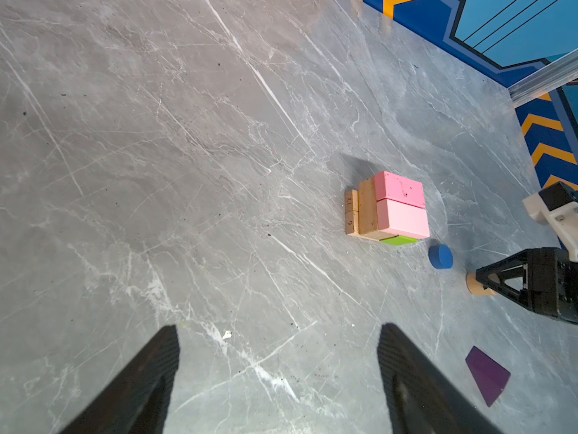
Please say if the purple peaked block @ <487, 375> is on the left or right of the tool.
right

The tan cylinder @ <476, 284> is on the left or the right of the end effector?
right

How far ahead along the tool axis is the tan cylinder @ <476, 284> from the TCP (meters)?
0.224 meters

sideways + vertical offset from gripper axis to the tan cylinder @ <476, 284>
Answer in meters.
right 0.282 meters / down 0.208 meters

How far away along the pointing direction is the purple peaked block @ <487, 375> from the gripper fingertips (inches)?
5.5 inches

